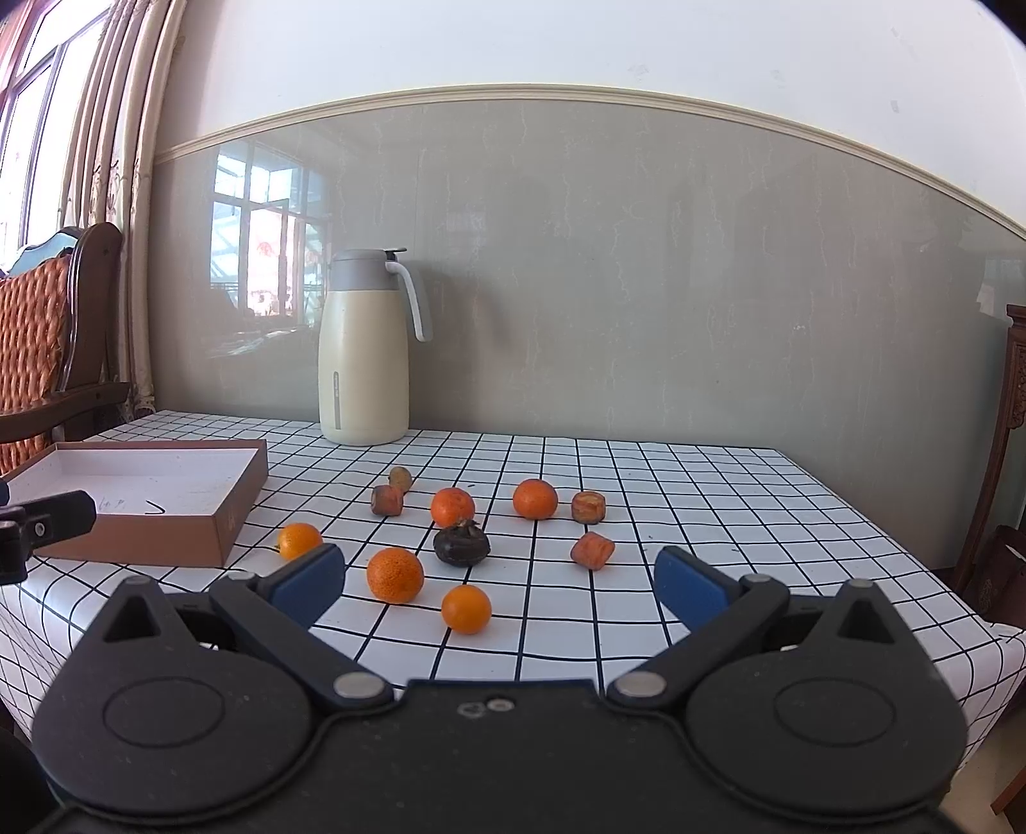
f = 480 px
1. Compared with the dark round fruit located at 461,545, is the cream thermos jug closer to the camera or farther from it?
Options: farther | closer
farther
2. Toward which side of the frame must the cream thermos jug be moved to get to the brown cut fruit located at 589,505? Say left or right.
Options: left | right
right
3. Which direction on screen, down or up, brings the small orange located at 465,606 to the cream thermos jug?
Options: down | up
up
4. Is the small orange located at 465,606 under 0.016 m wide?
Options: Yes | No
No
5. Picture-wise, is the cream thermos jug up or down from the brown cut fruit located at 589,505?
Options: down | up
up
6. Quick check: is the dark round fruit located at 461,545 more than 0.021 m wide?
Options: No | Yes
Yes
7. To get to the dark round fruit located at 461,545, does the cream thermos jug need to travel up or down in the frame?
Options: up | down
down
